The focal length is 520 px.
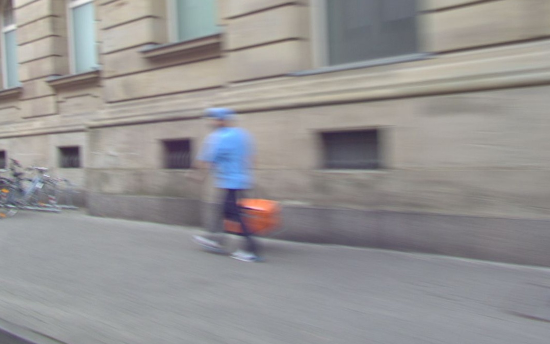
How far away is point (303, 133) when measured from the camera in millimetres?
6660

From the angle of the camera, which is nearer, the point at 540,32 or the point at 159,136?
the point at 540,32

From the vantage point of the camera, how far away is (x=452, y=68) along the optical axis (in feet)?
18.9

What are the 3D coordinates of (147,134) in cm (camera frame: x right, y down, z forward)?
(-217, -62, 865)

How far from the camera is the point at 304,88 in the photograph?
676cm

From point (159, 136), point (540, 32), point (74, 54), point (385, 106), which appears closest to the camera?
point (540, 32)

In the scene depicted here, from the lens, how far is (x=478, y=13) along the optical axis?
5718 millimetres

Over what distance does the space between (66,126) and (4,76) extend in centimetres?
430

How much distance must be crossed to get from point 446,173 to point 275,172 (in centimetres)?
212

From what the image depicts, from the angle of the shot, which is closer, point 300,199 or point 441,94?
point 441,94

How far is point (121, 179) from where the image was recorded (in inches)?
359

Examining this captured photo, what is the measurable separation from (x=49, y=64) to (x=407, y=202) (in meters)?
9.37

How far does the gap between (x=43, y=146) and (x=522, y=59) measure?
396 inches

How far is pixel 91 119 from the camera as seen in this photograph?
10.8m

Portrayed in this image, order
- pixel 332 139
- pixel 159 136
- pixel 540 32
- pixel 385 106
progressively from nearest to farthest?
pixel 540 32 < pixel 385 106 < pixel 332 139 < pixel 159 136

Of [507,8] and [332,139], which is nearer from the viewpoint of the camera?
[507,8]

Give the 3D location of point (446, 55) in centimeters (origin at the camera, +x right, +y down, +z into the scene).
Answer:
(184, -123, 589)

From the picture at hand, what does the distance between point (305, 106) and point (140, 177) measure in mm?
3591

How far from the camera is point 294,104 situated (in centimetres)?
668

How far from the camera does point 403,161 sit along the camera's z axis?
5982 mm

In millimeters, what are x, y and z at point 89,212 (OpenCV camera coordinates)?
(-3837, 826, 10352)

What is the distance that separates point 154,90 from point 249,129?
3645mm

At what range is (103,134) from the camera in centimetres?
934
